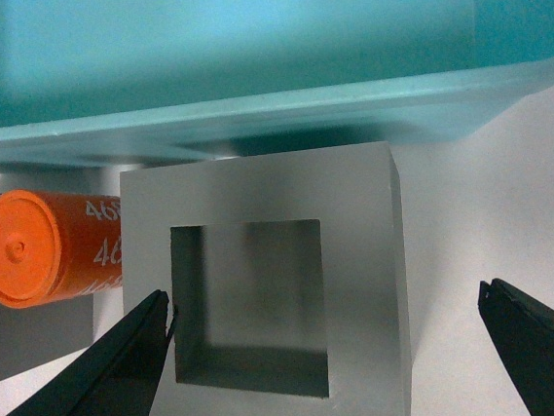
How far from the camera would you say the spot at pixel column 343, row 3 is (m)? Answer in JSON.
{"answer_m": 0.193}
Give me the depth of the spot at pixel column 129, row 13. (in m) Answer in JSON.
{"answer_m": 0.237}
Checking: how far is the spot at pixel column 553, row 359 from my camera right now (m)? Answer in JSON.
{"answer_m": 0.077}
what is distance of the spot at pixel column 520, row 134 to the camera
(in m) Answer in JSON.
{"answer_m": 0.169}
